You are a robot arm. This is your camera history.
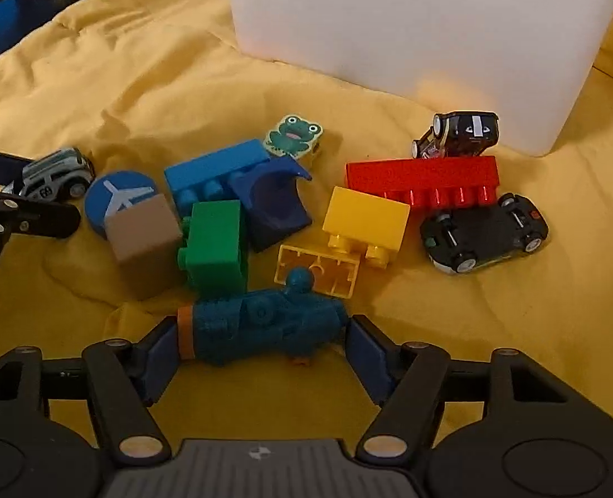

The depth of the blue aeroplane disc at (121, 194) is 0.192 m.
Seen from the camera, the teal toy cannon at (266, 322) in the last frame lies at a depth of 0.147 m.
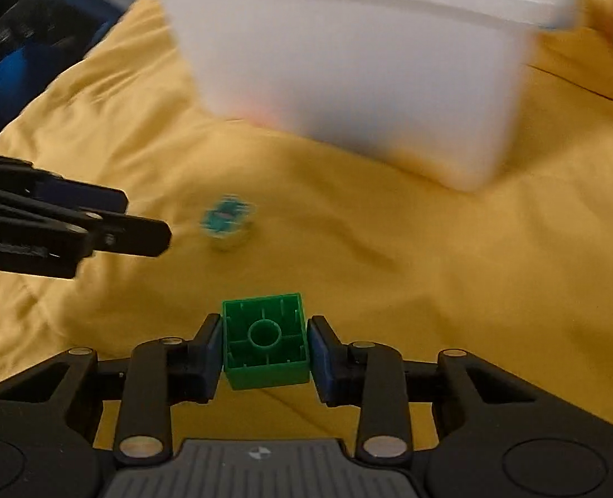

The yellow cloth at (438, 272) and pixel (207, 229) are 0.135 m apart.
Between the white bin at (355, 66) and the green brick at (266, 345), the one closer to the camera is the green brick.
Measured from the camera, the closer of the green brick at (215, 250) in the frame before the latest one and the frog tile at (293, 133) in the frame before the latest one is the green brick.
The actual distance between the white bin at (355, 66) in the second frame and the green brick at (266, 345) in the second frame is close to 0.160 m.
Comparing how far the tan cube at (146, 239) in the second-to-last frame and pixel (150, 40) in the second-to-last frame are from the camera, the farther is pixel (150, 40) in the second-to-last frame.
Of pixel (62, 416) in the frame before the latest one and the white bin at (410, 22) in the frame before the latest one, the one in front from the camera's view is pixel (62, 416) in the frame before the latest one.
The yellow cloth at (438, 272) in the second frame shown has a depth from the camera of 0.217 m.
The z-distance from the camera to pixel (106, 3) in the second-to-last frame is 0.320 m.
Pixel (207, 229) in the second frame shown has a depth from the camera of 0.242 m.
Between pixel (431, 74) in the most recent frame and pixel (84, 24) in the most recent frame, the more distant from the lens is pixel (84, 24) in the most recent frame.
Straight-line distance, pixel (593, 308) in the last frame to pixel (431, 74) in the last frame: 0.152 m.
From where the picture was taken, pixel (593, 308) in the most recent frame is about 0.186 m away.
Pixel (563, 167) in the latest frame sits 0.246 m from the camera.
